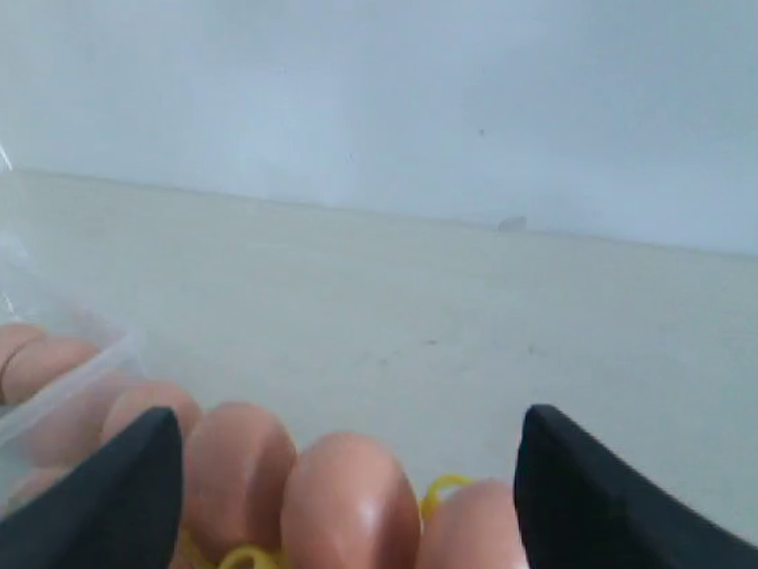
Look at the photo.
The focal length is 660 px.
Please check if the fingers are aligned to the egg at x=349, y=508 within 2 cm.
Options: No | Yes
No
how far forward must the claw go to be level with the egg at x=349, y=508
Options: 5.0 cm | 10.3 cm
5.0 cm
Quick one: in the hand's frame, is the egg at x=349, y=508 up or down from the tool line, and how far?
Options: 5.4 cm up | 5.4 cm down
5.4 cm down
